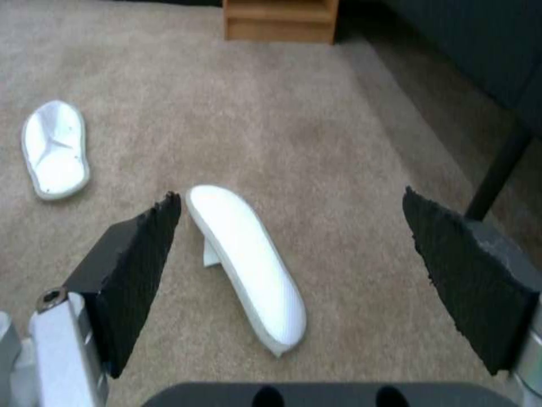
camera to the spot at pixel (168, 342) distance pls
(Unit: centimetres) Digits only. 34.6
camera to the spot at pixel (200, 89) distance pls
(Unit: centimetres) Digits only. 74.8
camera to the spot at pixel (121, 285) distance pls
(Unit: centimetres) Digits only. 7.9
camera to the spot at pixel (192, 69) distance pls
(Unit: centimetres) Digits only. 81.8
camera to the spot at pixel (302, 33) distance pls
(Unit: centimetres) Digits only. 98.4
